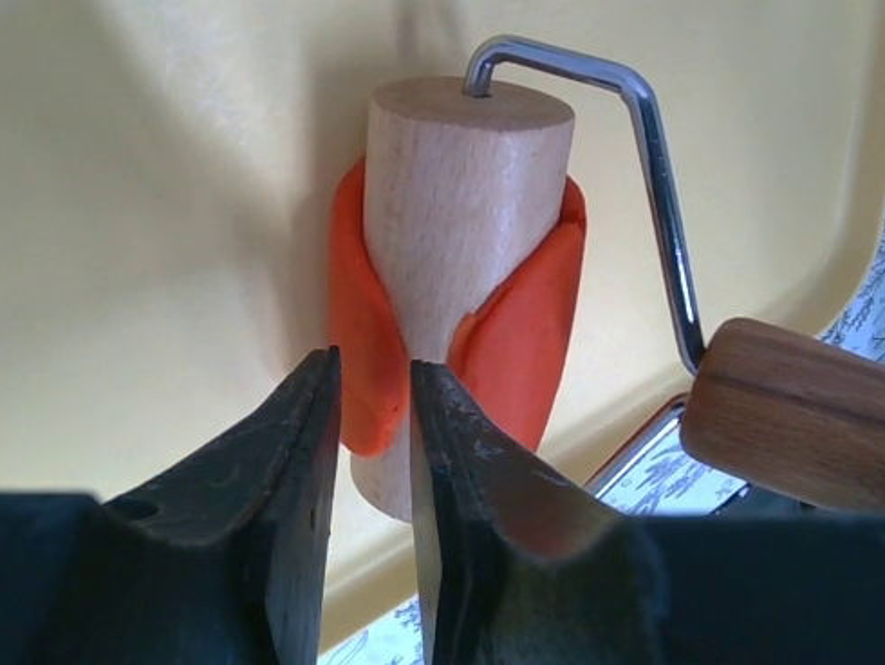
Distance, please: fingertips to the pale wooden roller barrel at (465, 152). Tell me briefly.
0.046 m from the fingertips.
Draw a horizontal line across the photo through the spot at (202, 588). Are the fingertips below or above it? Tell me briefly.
In the photo, the fingertips are above the spot at (202, 588).
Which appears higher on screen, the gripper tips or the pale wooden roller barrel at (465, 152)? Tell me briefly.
The pale wooden roller barrel at (465, 152) is higher in the frame.
